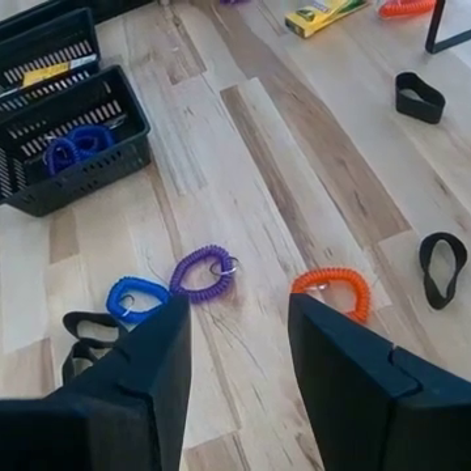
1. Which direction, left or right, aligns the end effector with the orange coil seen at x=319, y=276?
right
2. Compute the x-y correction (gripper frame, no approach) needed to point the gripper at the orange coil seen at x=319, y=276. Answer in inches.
right: 3.0 in, down: 3.4 in
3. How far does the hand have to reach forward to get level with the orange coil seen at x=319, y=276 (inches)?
approx. 7.8 in
